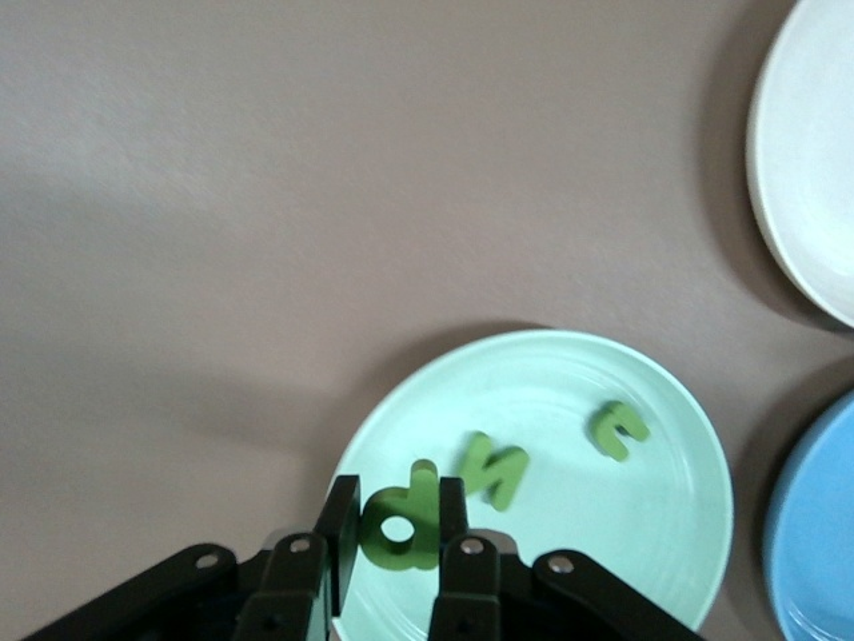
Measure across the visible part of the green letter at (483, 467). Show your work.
Physical span ≈ 3.0 cm
Endpoints: (464, 458), (517, 483)
Apparent span = √((517 - 464)² + (483 - 458)²) = 59 px
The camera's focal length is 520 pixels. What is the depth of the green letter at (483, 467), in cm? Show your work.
Distance from the camera = focal length × physical span / apparent span = 520 × 3.0 / 59 = 26.4 cm
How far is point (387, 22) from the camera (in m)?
0.231
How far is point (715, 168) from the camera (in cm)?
26.0
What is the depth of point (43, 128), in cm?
21.6
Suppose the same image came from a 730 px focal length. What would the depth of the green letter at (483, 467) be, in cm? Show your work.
Distance from the camera = focal length × physical span / apparent span = 730 × 3.0 / 59 = 37.1 cm
